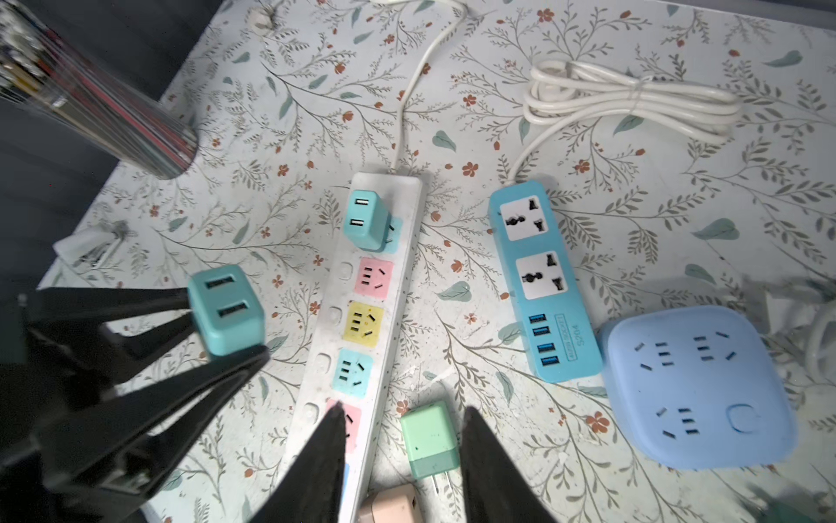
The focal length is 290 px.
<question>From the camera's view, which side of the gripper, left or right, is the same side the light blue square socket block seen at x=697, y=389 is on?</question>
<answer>Right</answer>
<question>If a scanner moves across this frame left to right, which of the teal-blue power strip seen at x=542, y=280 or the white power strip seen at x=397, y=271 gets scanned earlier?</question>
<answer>The white power strip</answer>
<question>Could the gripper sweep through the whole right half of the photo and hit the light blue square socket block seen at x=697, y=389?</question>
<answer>Yes</answer>
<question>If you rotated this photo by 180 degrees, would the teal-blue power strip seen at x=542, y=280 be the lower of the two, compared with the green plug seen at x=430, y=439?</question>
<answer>Yes</answer>
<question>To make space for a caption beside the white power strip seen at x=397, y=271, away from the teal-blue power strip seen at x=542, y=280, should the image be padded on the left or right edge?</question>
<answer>Left</answer>
